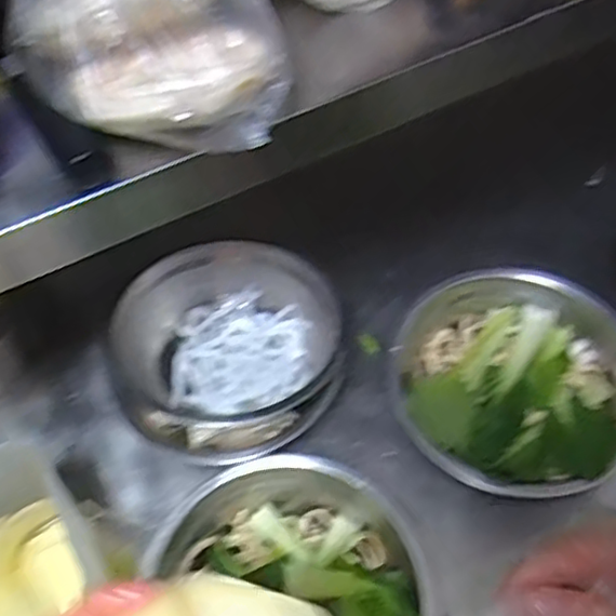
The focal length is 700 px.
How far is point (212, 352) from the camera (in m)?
0.546
